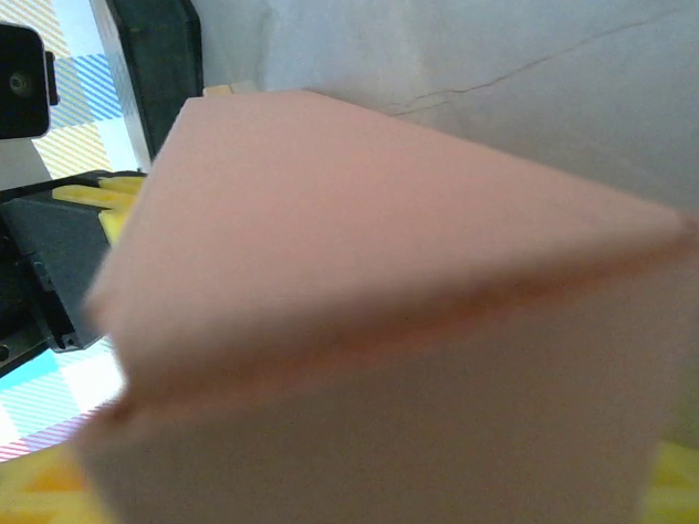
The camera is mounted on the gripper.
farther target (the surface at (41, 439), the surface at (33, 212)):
the surface at (41, 439)
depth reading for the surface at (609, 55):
6 centimeters
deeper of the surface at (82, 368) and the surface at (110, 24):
the surface at (82, 368)
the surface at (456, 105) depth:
9 centimeters
